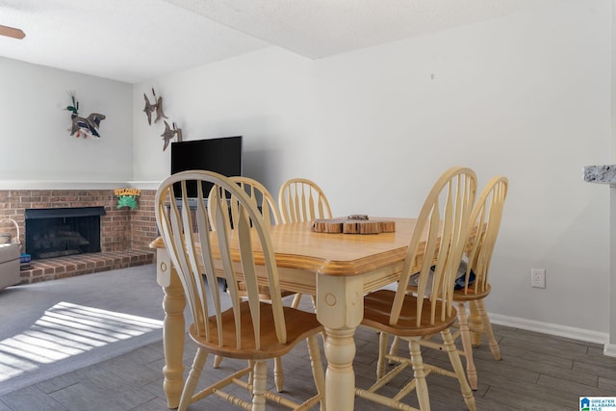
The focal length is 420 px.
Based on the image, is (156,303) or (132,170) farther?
(132,170)

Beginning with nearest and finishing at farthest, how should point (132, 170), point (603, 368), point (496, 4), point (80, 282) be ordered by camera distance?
point (603, 368) → point (496, 4) → point (80, 282) → point (132, 170)

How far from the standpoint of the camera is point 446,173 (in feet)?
4.41

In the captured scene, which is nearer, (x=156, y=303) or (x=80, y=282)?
(x=156, y=303)

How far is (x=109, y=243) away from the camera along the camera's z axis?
17.5 ft

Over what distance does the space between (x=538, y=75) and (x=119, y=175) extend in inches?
191

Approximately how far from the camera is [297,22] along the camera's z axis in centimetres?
288

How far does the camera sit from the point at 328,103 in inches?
145

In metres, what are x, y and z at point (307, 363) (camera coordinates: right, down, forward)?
(0.00, 0.83, 2.18)

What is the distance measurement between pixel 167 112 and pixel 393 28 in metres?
3.13

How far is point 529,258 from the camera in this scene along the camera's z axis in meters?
2.75

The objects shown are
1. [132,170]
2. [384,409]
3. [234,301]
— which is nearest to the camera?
[234,301]

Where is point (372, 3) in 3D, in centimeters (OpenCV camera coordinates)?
(40, -127, 262)

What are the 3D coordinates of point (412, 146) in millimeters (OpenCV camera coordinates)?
(805, -453, 3211)

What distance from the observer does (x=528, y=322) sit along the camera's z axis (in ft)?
9.02

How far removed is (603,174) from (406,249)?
1368mm

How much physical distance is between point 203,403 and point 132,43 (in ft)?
11.5

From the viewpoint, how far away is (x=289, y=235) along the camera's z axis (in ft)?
5.74

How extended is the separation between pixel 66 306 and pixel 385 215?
2636mm

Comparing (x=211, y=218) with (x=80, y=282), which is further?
(x=80, y=282)

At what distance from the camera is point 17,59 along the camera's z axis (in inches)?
178

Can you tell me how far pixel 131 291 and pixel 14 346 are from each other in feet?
4.38

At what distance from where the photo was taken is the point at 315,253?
1.26 metres
